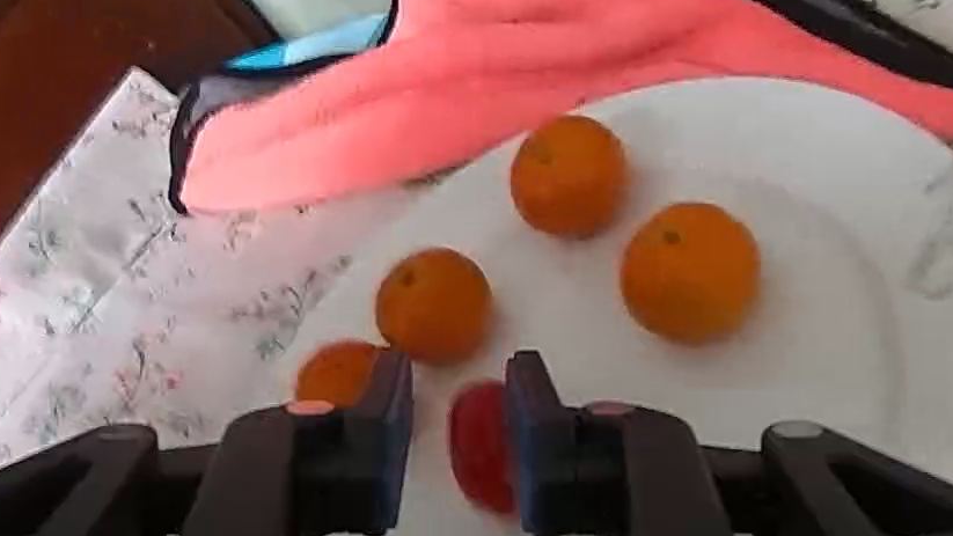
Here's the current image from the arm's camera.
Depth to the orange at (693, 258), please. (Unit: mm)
I'd estimate 186 millimeters.
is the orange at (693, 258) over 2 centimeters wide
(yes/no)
Yes
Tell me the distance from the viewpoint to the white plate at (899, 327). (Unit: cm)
About 16.3 centimeters from the camera.
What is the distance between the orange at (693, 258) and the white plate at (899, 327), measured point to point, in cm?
Straight line: 4.9 centimeters.
